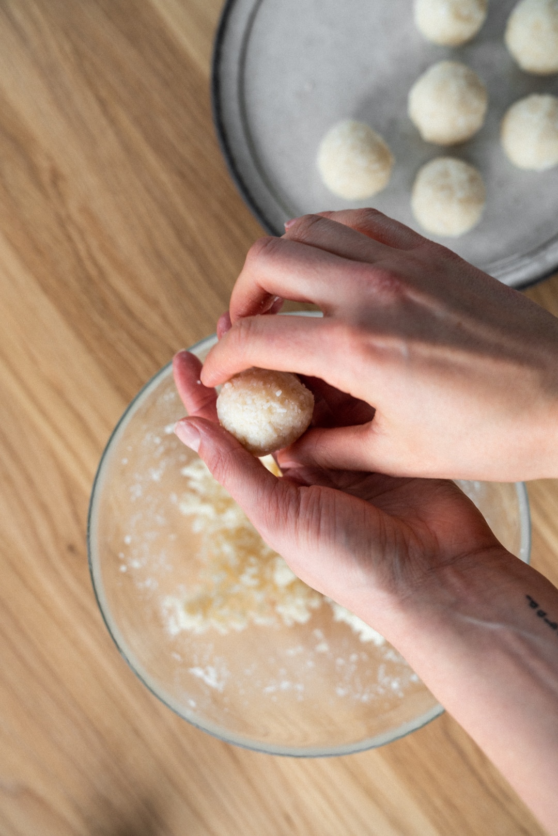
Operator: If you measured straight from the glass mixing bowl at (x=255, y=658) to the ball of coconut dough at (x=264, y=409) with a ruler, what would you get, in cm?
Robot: 12.5 cm
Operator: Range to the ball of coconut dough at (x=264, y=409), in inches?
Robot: 11.3 in
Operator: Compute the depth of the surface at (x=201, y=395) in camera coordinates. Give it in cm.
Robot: 32.6 cm
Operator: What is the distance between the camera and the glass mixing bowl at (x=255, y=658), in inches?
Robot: 13.6 in
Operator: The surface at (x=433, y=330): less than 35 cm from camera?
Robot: Yes
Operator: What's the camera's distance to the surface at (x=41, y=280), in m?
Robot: 0.371 m
